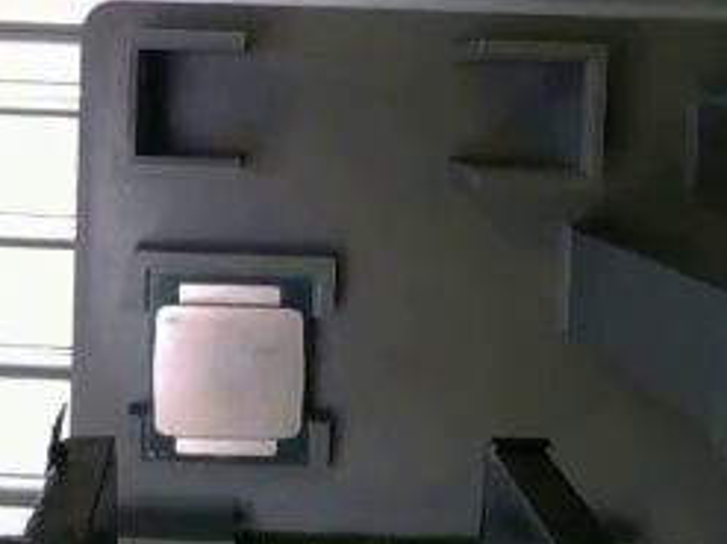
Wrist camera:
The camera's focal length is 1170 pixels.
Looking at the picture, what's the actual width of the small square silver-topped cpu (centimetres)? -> about 4.2 cm
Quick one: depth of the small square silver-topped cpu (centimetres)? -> about 32.6 cm
